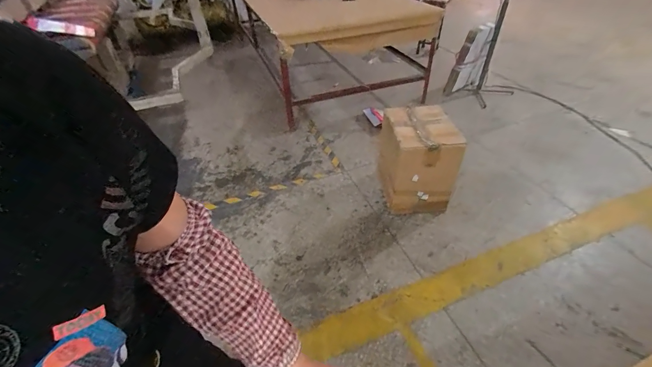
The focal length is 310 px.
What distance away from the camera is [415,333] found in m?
1.243

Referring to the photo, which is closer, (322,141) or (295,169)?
(295,169)

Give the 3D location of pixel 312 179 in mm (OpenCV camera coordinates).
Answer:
(-88, -28, 2023)

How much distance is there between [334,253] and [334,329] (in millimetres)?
388

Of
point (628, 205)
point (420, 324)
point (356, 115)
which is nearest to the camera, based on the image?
point (420, 324)

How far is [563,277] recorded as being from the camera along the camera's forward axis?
142.1 centimetres

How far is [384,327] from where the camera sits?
1.264 m

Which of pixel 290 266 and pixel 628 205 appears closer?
pixel 290 266

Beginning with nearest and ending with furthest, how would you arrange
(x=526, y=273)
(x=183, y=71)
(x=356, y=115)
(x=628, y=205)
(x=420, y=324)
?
(x=420, y=324)
(x=526, y=273)
(x=628, y=205)
(x=183, y=71)
(x=356, y=115)

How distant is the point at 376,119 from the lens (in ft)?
8.255

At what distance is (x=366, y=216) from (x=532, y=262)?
87.2 cm

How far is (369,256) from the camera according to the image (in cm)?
157.5

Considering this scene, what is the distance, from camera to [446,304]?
1.311 meters

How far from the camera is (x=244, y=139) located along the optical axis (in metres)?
2.413

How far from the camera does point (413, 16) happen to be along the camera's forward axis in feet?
7.550

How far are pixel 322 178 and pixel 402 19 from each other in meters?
1.369

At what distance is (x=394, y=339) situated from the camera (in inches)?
48.41

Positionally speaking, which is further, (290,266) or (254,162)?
(254,162)

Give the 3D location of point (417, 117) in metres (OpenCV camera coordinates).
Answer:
(0.489, -0.353, 1.639)

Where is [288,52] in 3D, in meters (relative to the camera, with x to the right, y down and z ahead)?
(-0.259, -0.890, 2.086)

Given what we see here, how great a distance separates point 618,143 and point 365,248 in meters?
2.005

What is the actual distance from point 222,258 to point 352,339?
101.5cm

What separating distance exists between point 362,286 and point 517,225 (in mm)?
921
